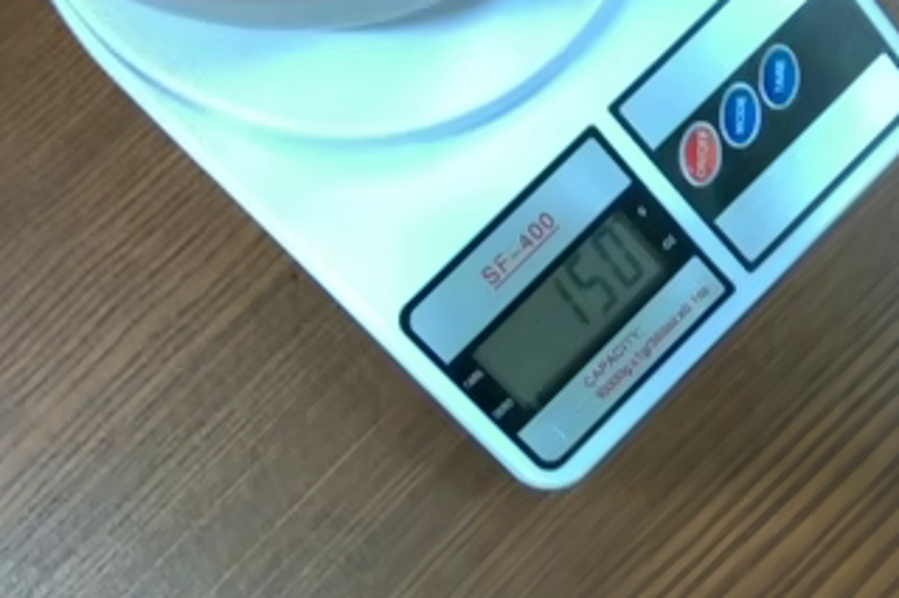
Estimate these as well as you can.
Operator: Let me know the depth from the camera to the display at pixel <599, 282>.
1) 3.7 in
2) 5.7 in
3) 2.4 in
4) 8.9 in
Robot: 4)
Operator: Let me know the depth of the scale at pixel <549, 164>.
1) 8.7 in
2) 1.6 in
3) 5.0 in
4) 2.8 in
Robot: 1)
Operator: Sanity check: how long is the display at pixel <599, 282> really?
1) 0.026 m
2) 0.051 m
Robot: 2)
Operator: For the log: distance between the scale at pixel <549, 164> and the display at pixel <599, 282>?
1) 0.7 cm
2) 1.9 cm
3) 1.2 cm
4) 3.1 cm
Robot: 4)
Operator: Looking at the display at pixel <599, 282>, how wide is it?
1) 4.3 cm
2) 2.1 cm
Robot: 2)
